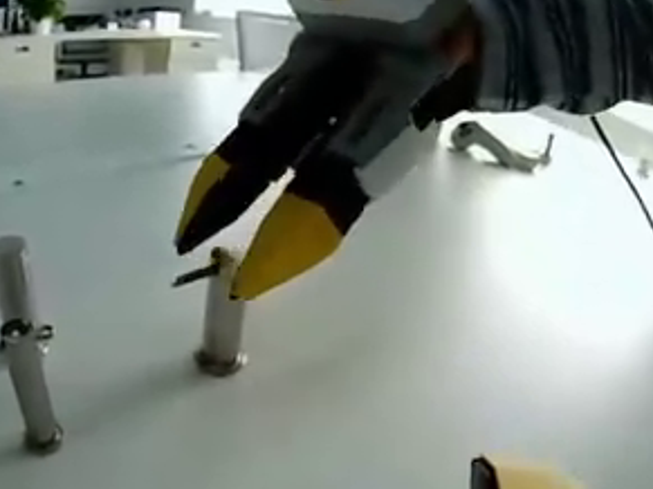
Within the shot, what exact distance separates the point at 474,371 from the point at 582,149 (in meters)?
1.383

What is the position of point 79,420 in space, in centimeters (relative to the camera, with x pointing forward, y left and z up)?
(18.1, 10.7, -8.0)

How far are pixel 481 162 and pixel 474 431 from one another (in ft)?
2.096

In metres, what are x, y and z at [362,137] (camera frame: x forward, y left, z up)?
(0.189, -0.015, 0.043)

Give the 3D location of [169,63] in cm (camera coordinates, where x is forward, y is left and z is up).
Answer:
(304.2, 105.1, 128.6)

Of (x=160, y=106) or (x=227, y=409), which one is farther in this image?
(x=160, y=106)

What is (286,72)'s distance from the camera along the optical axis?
225 mm

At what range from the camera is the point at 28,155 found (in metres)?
0.457

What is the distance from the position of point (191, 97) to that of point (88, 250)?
0.623 metres

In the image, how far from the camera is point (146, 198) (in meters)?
0.404

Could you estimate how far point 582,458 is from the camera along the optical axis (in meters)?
0.223

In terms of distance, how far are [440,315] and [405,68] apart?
188 mm

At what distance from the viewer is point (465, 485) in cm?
19.8

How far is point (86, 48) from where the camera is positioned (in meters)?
3.648

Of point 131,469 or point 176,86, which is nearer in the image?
point 131,469

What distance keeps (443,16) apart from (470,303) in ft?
0.732

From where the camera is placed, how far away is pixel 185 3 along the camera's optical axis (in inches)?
160.06

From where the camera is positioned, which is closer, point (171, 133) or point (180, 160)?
point (180, 160)

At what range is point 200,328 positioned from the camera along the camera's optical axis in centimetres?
26.1

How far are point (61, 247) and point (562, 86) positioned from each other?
1.111 feet

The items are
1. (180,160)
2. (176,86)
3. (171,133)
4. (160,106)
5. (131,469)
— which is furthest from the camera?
(176,86)

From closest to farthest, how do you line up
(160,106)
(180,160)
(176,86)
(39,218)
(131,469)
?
(131,469), (39,218), (180,160), (160,106), (176,86)

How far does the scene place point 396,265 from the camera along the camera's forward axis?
38.0cm
